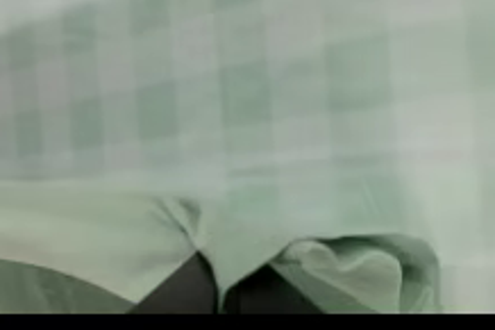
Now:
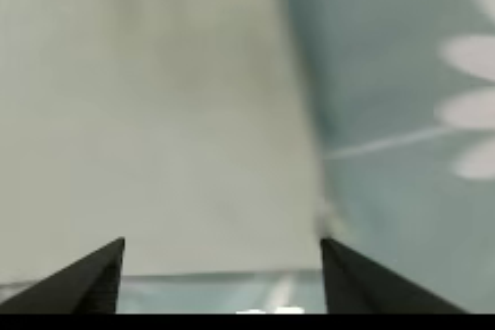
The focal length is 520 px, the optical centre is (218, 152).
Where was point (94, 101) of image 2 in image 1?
out of view
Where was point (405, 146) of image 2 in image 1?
out of view
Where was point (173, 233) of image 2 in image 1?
out of view
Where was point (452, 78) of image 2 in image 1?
out of view
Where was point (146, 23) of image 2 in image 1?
out of view
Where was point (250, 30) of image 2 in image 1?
out of view
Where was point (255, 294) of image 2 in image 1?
out of view
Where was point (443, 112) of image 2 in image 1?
out of view
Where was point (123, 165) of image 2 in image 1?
out of view
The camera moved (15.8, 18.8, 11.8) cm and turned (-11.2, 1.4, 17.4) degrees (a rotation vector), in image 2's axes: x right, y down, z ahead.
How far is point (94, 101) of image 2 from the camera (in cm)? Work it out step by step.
Same point in image 1: out of view, so can't triangulate
Depth by eye: about 26.3 cm
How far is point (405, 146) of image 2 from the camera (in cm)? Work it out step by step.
Same point in image 1: out of view, so can't triangulate
Depth by eye: about 18.7 cm
